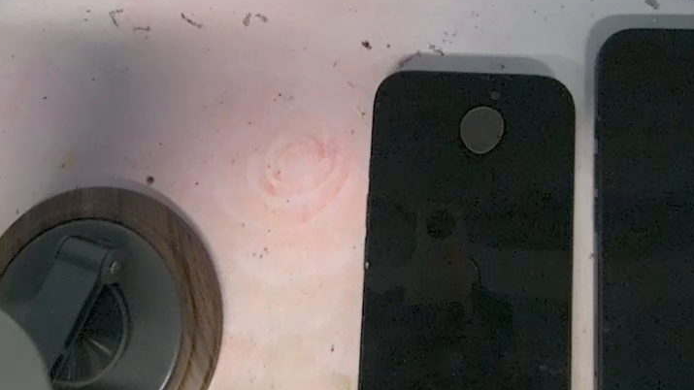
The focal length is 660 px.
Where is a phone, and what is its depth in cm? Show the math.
Pixel: (464, 352)
Opposite edges: (363, 302), (570, 312)
Size in pixels = √((570 − 363)² + (312 − 302)²) = 207 px
True size ≈ 7.2 cm
Depth = focal length × true size ÷ size in pixels = 660 × 7.2 ÷ 207 = 23.0 cm
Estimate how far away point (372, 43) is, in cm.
25.3
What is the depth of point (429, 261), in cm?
23.3
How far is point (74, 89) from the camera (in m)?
0.259
